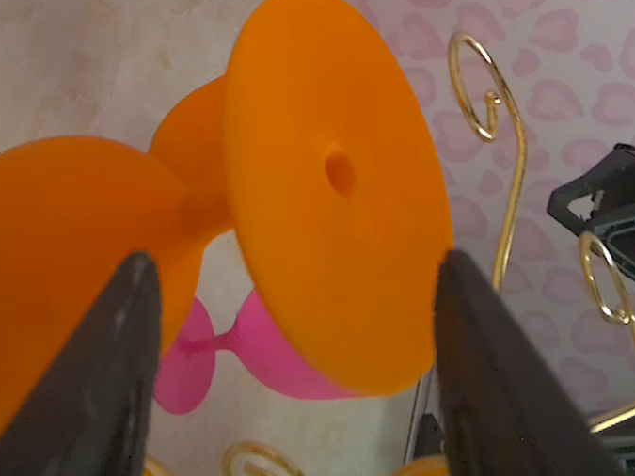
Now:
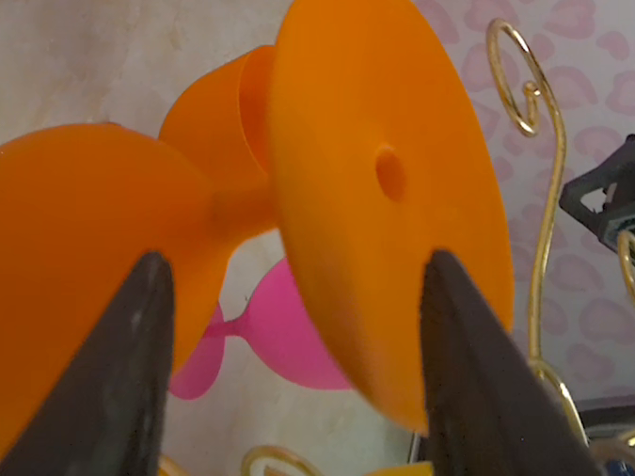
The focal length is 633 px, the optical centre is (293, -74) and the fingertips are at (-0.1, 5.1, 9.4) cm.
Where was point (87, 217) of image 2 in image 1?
[76, 217]
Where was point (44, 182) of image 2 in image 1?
[37, 186]
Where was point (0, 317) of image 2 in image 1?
out of view
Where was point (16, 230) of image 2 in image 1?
[11, 230]
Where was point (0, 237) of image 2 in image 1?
out of view
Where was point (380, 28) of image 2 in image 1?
[337, 40]
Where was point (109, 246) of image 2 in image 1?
[94, 251]
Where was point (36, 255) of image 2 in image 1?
[29, 252]
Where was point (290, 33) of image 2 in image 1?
[252, 44]
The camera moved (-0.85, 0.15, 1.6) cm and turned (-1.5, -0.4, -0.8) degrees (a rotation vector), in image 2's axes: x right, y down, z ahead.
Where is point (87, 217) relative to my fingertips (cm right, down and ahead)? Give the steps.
Same point in image 1: (76, 217)
Lens distortion: small
Corrected for the turn = (76, 217) rotated by (1.5, 0.4, 0.8) degrees = (80, 194)
Shift in y = 194 - 217 = -23 px
Pixels from centre = 194 - (-74) = 268 px
Depth = (focal length * move down - pixels from centre * move ahead) / shift = (633 * 0.15 - 268 * 1.6) / (-23) = (94.95 - 428.8) / (-23) = -333.85 / (-23) = 14.5 cm
Right of the camera ≈ -4.7 cm
Down from the camera ≈ 6.2 cm
Offset = (right, down, depth) - fingertips = (-4.7, 6.2, 14.5) - (-0.1, 5.1, 9.4) = (-4.6, 1.1, 5.1) cm
Between the fingers? no
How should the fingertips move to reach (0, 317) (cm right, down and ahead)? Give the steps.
Same point in image 1: out of view, so can't triangulate
Depth ≈ 14.7 cm
Right of the camera ≈ -6.8 cm
Down from the camera ≈ 8.5 cm
Offset = (right, down, depth) - fingertips = (-6.8, 8.5, 14.7) - (-0.1, 5.1, 9.4) = (-6.7, 3.4, 5.3) cm
Between the fingers? no
